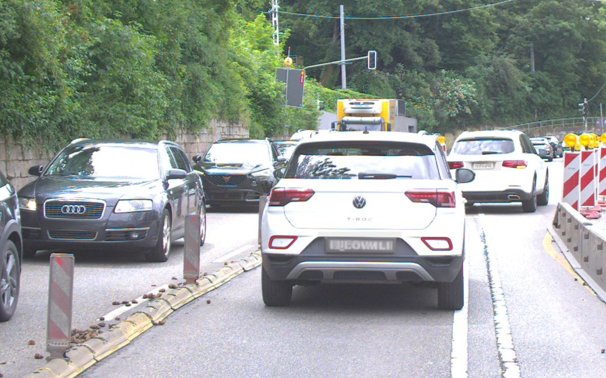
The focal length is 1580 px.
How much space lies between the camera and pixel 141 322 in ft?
40.0

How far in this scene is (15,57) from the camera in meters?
24.9

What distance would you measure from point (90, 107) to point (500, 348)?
742 inches

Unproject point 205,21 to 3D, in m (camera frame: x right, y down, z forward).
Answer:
(-2.86, -4.88, 46.50)

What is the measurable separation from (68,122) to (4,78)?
4663 millimetres

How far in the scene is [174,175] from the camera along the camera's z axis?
67.2 ft

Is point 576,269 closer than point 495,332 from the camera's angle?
No

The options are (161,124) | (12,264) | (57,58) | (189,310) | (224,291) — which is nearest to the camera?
(12,264)

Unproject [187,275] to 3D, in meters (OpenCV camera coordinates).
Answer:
(-1.26, 0.94, 17.35)

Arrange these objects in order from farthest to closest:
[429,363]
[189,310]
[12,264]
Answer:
1. [189,310]
2. [12,264]
3. [429,363]

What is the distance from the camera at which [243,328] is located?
12.7m

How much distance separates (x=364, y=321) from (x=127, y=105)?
22.8m

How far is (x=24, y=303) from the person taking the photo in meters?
12.7

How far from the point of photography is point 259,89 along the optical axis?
5676 cm

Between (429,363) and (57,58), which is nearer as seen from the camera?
(429,363)

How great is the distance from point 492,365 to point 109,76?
21.9 m

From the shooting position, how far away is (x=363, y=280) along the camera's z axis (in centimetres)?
1287

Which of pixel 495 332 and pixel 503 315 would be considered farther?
pixel 503 315

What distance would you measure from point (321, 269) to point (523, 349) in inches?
76.8

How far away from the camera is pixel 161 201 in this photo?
18.5 metres

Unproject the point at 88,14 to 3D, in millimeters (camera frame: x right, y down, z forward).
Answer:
(-4118, -3342, 30425)

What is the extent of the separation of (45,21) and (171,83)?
1401cm

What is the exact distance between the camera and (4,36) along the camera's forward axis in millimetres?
25025
